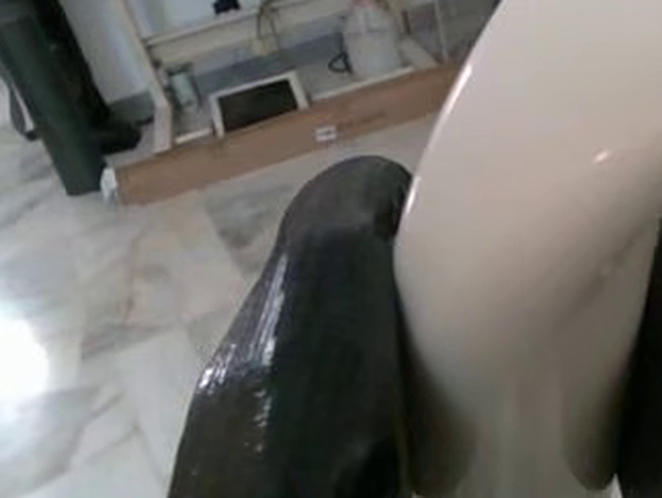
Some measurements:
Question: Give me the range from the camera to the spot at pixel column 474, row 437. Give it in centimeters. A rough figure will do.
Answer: 7 centimeters.

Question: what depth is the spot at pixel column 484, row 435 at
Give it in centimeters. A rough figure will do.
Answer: 7 centimeters.

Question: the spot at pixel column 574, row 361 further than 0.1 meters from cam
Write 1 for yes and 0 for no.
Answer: 0

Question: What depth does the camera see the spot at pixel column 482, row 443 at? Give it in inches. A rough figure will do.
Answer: 3 inches.

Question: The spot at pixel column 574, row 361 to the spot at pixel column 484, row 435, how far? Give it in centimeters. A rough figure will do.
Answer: 1 centimeter.

